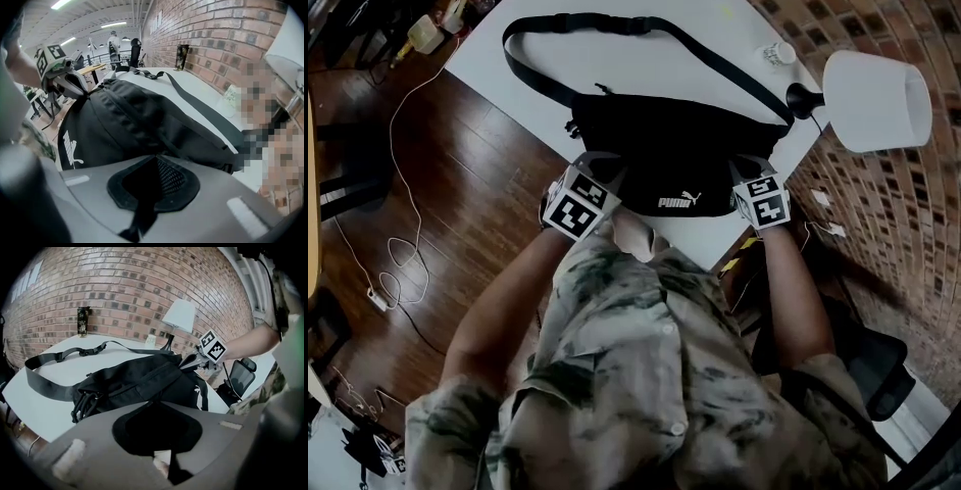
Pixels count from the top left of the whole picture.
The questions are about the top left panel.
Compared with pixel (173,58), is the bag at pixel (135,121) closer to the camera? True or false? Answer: true
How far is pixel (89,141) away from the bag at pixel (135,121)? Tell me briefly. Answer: Roughly 7.3 cm in a straight line.
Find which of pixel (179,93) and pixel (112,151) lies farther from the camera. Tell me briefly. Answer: I'd go with pixel (179,93).
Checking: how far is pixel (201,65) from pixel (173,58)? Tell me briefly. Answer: 48.6 cm
